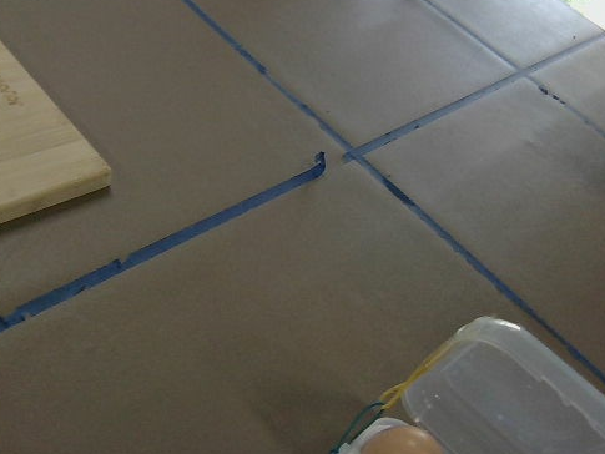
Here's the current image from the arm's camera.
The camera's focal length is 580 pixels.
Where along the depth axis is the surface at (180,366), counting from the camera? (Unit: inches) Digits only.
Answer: 14.0
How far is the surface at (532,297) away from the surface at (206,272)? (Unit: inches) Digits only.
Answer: 11.6
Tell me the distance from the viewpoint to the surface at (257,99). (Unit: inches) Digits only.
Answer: 22.3
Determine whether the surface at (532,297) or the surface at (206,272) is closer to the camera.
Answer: surface at (206,272)
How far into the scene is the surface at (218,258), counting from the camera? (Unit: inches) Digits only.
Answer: 16.5
